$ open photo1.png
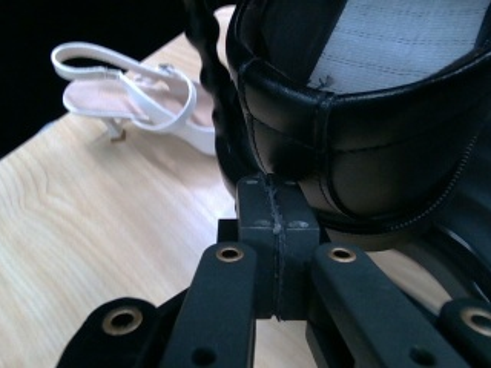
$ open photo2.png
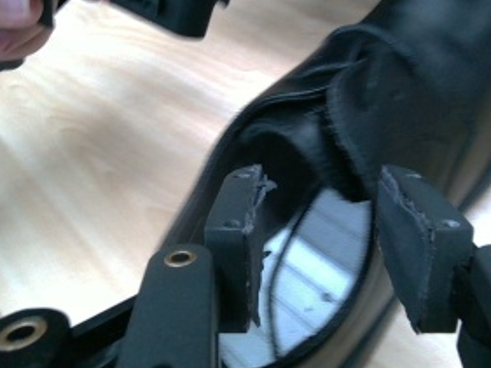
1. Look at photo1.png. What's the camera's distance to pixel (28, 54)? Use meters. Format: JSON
{"answer_m": 0.661}
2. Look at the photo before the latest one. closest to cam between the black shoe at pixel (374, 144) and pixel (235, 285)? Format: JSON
{"answer": "pixel (235, 285)"}
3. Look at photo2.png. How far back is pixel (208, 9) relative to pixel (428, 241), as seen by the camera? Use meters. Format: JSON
{"answer_m": 0.095}
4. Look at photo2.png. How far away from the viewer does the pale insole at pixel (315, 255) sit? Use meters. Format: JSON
{"answer_m": 0.202}
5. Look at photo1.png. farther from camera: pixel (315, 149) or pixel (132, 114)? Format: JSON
{"answer": "pixel (132, 114)"}
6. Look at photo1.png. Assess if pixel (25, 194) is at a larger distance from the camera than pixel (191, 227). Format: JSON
{"answer": true}
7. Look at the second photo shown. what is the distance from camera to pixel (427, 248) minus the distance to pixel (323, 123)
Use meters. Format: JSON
{"answer_m": -0.059}
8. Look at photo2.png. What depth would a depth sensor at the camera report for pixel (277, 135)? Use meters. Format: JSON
{"answer_m": 0.136}
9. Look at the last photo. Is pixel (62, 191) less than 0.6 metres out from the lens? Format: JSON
{"answer": true}
